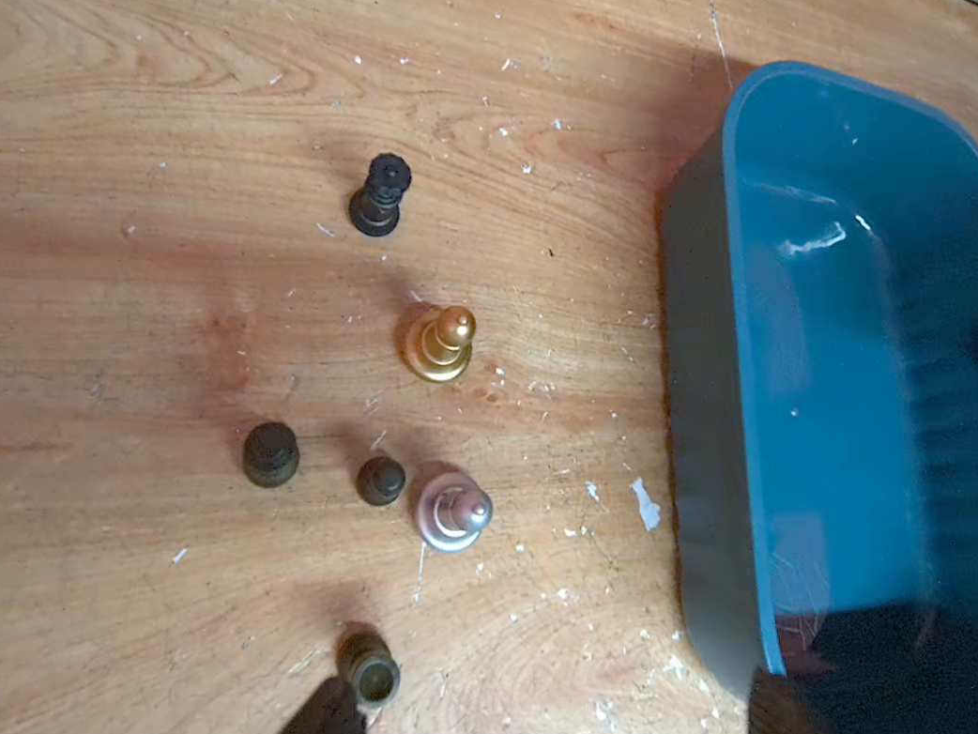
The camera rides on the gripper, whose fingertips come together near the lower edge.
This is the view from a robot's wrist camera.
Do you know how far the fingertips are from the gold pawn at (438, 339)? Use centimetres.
14.3 cm from the fingertips.
